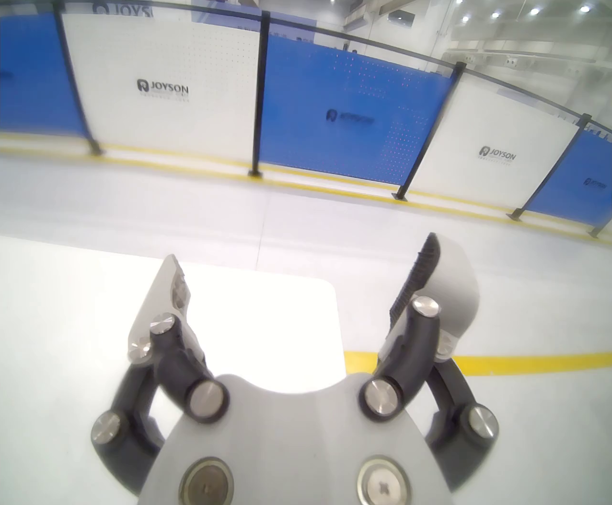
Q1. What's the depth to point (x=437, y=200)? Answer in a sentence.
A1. From the lens, point (x=437, y=200) is about 2.30 m away.

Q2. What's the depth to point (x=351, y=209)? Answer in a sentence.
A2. From the lens, point (x=351, y=209) is about 1.90 m away.

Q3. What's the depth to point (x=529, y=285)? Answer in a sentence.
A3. From the lens, point (x=529, y=285) is about 1.61 m away.

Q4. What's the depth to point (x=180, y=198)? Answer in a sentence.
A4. From the lens, point (x=180, y=198) is about 1.63 m away.

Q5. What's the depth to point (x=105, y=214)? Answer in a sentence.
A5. From the lens, point (x=105, y=214) is about 1.40 m away.

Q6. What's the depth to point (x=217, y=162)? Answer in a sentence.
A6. From the lens, point (x=217, y=162) is about 2.02 m away.

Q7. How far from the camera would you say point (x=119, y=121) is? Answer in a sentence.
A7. The camera sees point (x=119, y=121) at a depth of 1.75 m.

